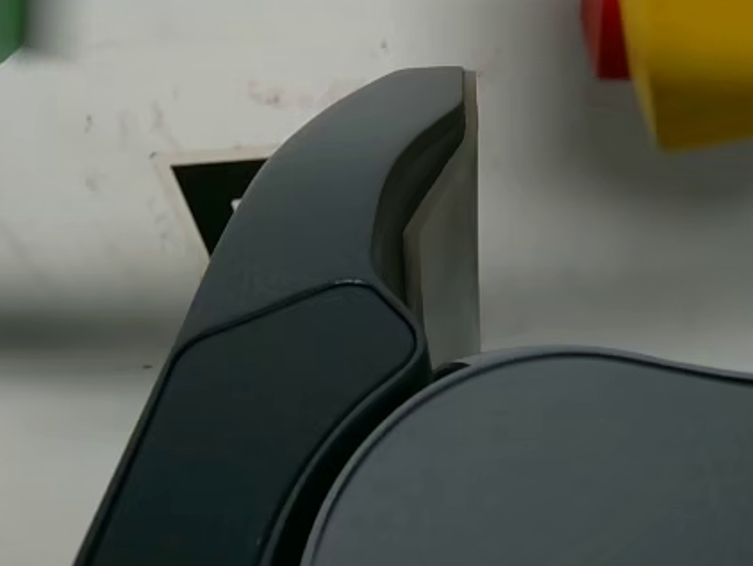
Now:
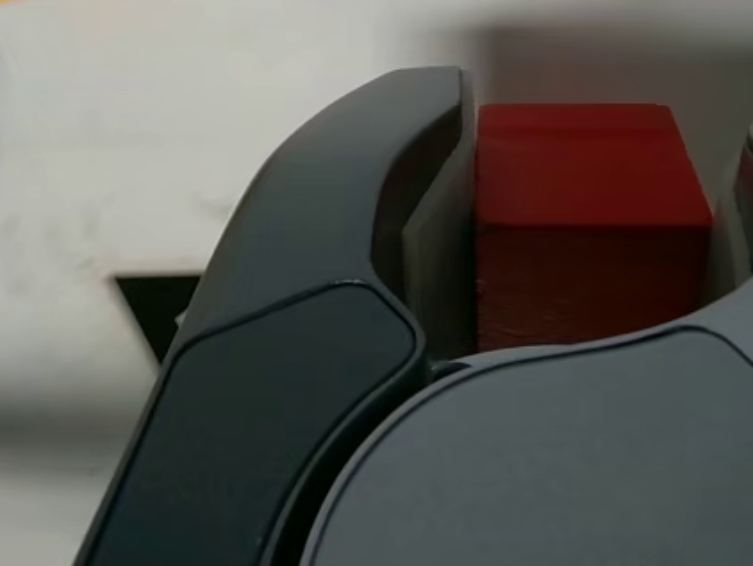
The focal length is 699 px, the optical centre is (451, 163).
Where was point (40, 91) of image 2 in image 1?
out of view
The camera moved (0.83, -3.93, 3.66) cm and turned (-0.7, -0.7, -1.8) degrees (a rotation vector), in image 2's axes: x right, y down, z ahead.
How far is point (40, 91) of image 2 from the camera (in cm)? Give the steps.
In image 1: out of view, so can't triangulate
Depth by eye ~ 17.6 cm
